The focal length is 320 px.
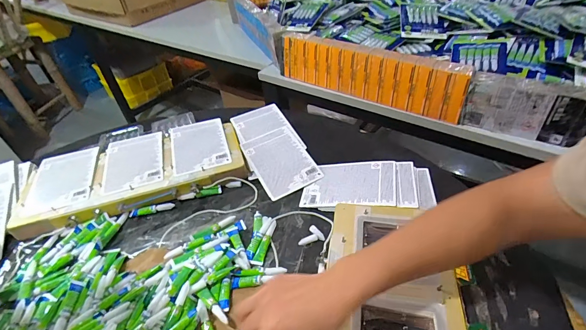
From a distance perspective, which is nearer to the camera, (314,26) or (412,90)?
(412,90)

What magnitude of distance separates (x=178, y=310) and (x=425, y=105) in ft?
2.091

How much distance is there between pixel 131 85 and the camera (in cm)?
241.6

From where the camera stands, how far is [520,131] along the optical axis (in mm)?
657

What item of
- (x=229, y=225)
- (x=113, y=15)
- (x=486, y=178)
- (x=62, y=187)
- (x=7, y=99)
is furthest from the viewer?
(x=7, y=99)

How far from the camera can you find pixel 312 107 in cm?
98.0

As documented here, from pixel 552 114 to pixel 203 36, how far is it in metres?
1.136

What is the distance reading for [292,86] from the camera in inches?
38.30

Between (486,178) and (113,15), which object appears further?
(113,15)

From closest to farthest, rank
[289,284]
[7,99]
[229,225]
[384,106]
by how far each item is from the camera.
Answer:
[289,284] → [229,225] → [384,106] → [7,99]

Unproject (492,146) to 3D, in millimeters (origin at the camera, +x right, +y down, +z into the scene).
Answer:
(433, -39, 704)

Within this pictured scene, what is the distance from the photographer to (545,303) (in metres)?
0.427

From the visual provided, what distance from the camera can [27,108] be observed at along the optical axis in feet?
7.365

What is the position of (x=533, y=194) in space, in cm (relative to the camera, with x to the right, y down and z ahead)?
(23.5, 2.9, 31.6)

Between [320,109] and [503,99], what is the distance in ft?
1.528

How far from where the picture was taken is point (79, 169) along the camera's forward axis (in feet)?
2.188

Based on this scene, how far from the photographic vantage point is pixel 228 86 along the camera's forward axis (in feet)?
5.267

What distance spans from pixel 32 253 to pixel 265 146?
0.460 metres

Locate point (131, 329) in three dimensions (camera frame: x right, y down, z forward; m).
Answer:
(-0.212, 0.216, 0.424)

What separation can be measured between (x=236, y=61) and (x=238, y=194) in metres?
0.688

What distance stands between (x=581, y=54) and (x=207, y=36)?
114.5cm

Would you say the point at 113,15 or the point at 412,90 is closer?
the point at 412,90

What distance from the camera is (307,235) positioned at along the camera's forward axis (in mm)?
541
